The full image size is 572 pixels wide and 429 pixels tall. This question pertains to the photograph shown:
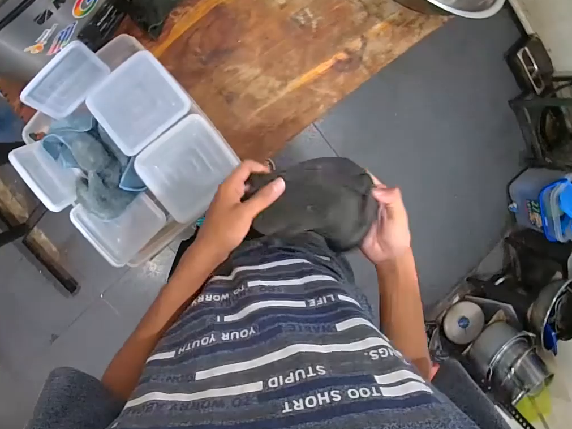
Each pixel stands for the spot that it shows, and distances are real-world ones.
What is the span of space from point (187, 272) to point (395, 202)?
0.870 ft

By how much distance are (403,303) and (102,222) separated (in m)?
0.505

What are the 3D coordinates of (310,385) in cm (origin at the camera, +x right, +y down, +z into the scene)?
(2.1, 12.7, 23.8)

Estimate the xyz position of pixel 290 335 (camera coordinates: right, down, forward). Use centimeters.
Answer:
(0.5, 10.6, 29.5)

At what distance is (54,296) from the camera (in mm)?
1298

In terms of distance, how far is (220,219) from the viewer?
0.402 metres

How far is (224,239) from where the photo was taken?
398mm

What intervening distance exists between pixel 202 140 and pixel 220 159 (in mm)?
44

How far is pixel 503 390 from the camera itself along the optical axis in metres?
1.123

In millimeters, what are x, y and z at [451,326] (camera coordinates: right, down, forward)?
(892, 561, 1629)

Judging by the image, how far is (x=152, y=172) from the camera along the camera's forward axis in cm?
54.7

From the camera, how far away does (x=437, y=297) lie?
5.655ft

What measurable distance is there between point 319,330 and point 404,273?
0.623ft

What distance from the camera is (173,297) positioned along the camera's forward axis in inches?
15.06

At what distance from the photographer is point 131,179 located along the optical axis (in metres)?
0.592

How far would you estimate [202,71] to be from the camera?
2.051ft

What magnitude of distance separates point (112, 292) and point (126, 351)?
1148 millimetres
